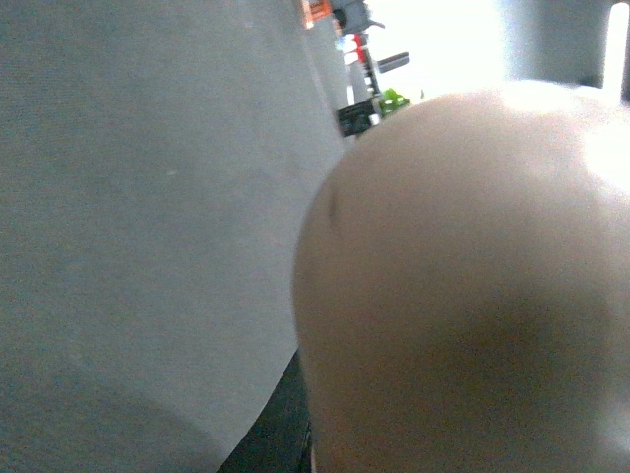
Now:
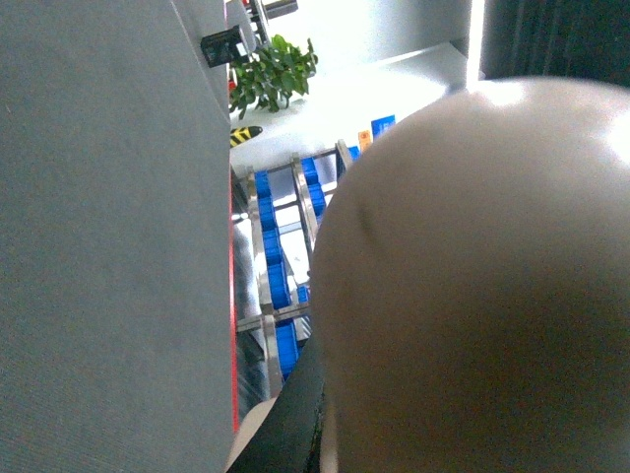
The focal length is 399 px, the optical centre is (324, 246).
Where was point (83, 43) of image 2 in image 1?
[268, 152]
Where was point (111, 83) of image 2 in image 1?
[286, 182]
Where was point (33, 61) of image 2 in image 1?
[242, 184]
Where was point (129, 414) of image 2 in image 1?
out of view
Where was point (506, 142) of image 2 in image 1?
moved
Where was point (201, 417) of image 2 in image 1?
out of view
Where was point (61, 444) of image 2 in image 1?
out of view
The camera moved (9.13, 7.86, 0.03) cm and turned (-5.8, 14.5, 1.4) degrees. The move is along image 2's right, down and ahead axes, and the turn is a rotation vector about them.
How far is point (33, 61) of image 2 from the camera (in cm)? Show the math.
Same point in image 1: (242, 184)
Lens distortion: small
Corrected for the turn = (242, 184) rotated by (5.8, -14.5, -1.4) degrees = (123, 137)
Parallax in x = 123 − 33 = 90 px
Pixels from centre = 123 − 324 = -201 px
Depth = (focal length × move right − pixels from centre × move ahead) / parallax = (399 × 9.13 − (-201) × 0.03) / 90 = (3642.87 − (-6.03)) / 90 = 3648.9 / 90 = 40.5 cm
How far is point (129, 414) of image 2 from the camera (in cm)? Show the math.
Same point in image 1: out of view, so can't triangulate
Depth ≈ 37.9 cm
